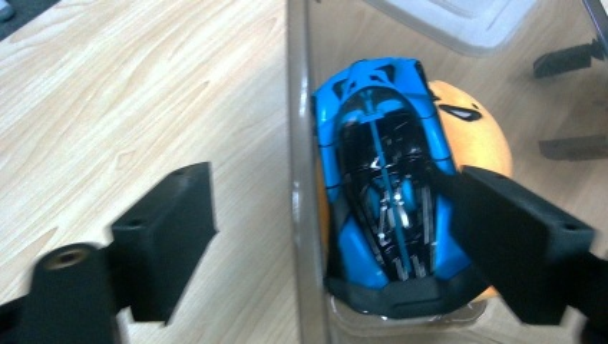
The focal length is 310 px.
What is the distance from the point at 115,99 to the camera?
29.0cm

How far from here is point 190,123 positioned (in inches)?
11.09

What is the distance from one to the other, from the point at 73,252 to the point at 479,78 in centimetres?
33.9

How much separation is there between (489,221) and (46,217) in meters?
0.313

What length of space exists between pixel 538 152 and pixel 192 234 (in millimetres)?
307

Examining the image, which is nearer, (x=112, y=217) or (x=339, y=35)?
(x=112, y=217)

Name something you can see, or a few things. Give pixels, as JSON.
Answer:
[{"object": "car", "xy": [383, 187]}]

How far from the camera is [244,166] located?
0.269m

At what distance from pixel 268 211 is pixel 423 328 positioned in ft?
0.481

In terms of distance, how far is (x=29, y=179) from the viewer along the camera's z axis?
26.4 centimetres

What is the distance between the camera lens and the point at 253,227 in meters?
0.252

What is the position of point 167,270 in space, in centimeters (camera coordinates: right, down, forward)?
(-3.2, 2.3, 7.3)

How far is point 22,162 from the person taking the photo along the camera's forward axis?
0.269 meters

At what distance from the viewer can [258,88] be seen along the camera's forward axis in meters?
0.294

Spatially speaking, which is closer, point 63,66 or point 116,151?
point 116,151

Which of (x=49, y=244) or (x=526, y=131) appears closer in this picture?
(x=49, y=244)

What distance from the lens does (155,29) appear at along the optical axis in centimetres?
31.7

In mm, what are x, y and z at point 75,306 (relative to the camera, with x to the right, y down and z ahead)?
(-38, 22, 52)
